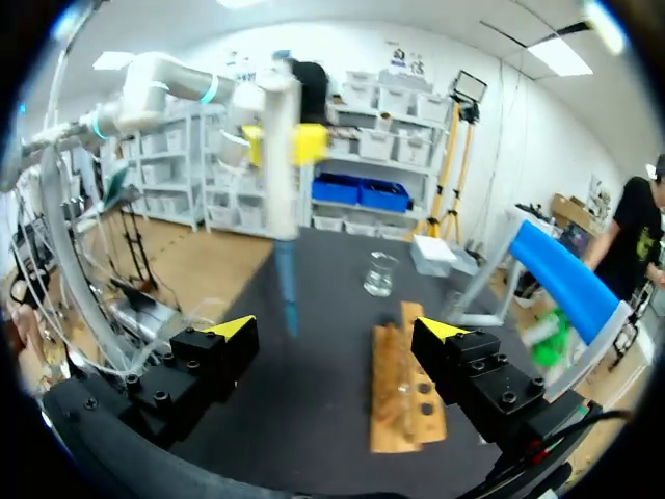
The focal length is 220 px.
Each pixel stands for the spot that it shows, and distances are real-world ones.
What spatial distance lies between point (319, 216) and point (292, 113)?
6.713 feet

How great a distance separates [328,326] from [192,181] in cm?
283.3

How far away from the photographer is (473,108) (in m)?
1.369

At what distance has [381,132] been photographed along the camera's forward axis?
4.947ft

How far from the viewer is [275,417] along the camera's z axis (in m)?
0.227

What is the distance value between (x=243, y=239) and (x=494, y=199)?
9.778 feet

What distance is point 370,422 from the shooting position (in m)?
0.232

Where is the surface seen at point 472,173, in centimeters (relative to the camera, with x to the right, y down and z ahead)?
(154.4, -79.4, 206.2)

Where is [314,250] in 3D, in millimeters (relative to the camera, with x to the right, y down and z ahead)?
(-68, 21, 669)

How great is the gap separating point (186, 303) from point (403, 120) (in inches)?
87.97

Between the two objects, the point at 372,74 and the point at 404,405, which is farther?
the point at 372,74

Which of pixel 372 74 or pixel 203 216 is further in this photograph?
pixel 203 216

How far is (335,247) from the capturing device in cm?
69.3

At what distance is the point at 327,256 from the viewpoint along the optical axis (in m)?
0.643

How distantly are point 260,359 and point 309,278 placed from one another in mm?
255

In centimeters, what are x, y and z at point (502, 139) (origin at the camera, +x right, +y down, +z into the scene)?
(196.6, -122.2, 182.9)

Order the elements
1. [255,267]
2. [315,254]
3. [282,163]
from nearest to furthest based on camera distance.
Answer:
[282,163] < [315,254] < [255,267]

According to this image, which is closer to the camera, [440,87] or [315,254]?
[315,254]

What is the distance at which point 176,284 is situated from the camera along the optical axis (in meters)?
1.443

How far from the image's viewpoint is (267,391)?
0.264 metres

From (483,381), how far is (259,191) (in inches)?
85.39

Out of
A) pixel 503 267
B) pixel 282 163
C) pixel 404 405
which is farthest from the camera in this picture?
pixel 503 267

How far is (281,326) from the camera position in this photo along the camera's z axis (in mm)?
389
